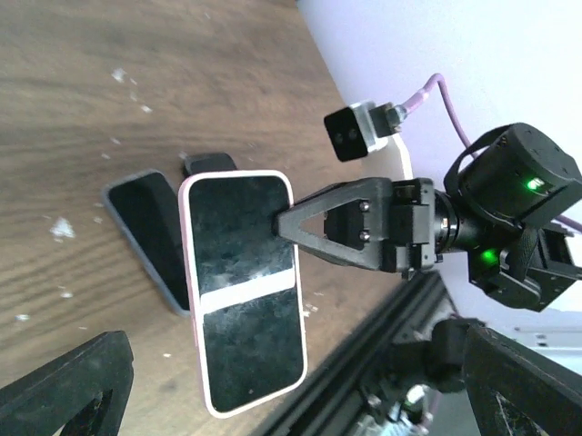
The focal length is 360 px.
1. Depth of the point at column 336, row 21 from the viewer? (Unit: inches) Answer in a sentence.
The distance between the lens and the point at column 336, row 21 is 31.5 in.
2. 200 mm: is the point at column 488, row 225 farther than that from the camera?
yes
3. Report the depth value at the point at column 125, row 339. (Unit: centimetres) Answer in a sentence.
Measured from the camera, the point at column 125, row 339 is 9.3 cm away.
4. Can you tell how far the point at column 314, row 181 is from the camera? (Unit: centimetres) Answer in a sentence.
The camera sees the point at column 314, row 181 at a depth of 59.6 cm.
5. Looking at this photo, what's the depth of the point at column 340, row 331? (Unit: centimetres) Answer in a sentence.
The estimated depth of the point at column 340, row 331 from the camera is 51.1 cm.
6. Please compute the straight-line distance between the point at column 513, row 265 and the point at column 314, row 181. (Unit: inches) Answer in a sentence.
Taking depth into account, the point at column 513, row 265 and the point at column 314, row 181 are 13.9 in apart.
